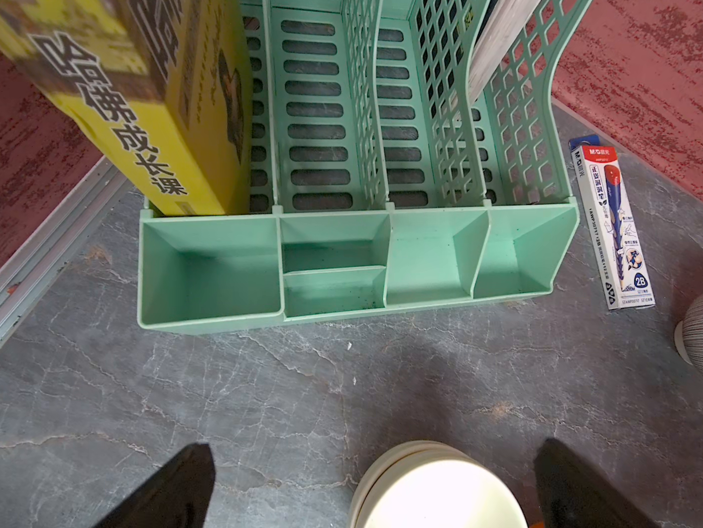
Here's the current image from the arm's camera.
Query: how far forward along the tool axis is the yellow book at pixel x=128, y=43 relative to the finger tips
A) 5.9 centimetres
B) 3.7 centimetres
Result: A) 5.9 centimetres
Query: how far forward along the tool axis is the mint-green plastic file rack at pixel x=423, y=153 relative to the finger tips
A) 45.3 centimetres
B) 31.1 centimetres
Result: B) 31.1 centimetres
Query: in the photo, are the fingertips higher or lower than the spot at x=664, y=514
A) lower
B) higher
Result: B) higher
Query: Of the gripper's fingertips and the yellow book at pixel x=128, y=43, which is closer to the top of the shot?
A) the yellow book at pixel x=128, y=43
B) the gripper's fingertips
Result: A) the yellow book at pixel x=128, y=43
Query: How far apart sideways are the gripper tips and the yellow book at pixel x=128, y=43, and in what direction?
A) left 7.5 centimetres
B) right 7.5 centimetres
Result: A) left 7.5 centimetres
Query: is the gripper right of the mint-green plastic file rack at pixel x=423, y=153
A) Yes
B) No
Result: B) No
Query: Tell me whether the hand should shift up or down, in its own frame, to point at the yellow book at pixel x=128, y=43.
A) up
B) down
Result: A) up
